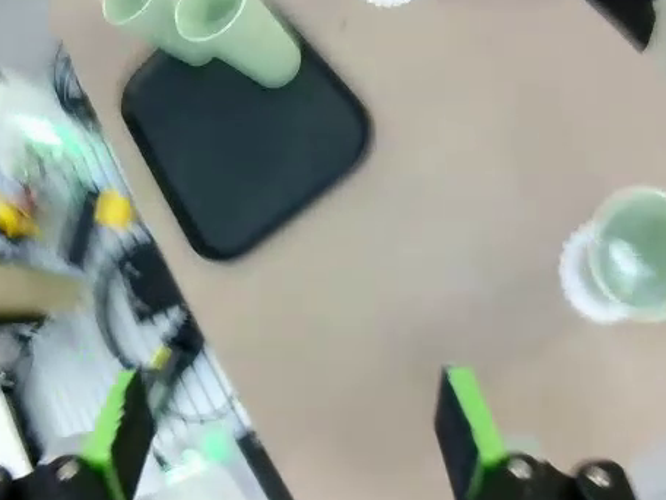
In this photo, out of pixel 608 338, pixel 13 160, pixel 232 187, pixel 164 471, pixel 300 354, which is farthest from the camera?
pixel 13 160

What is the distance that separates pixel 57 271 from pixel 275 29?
64.9cm

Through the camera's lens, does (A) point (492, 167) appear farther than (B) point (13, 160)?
No

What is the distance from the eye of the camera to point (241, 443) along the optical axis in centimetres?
73.6

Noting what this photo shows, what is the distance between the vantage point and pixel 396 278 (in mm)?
548

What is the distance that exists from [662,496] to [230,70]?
1380 millimetres

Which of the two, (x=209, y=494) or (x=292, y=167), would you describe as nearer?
(x=292, y=167)

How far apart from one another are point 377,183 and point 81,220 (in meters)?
0.583

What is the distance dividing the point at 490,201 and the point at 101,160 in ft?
2.275

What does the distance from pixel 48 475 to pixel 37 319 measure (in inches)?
31.98

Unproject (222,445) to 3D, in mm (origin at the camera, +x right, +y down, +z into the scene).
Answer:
(-158, 289, 735)

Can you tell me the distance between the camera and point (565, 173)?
0.501m

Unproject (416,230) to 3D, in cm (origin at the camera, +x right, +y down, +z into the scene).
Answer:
(8.7, -2.0, 54.6)

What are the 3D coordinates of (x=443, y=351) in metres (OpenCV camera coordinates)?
(0.113, 0.102, 0.524)

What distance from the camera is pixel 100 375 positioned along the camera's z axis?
0.839 m

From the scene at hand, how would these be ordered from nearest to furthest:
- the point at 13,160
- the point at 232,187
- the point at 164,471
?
the point at 232,187 < the point at 164,471 < the point at 13,160

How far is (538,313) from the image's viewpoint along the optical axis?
0.497 meters

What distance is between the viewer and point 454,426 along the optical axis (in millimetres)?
122

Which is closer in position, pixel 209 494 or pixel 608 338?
pixel 608 338

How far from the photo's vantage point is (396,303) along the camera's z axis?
0.545m

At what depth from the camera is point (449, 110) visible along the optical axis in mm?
548

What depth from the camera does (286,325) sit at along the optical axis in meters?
0.583

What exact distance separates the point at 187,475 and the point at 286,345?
29.8 cm
